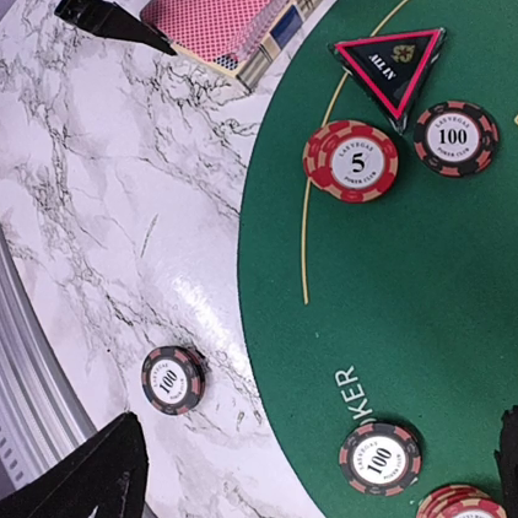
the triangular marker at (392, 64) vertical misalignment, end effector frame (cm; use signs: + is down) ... -7.3
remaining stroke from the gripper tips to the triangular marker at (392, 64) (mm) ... 170
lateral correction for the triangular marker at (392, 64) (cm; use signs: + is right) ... +3.9
